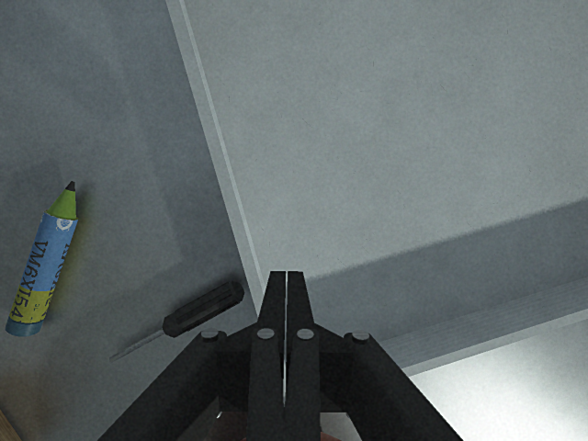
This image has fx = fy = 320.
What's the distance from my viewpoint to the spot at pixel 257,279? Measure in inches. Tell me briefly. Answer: The spot at pixel 257,279 sits 6.3 inches from the camera.
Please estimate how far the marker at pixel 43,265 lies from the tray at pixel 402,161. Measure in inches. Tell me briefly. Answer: From the marker at pixel 43,265 to the tray at pixel 402,161 it is 8.0 inches.
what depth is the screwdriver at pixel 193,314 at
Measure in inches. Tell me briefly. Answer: Looking through the camera, the screwdriver at pixel 193,314 is about 7.0 inches away.
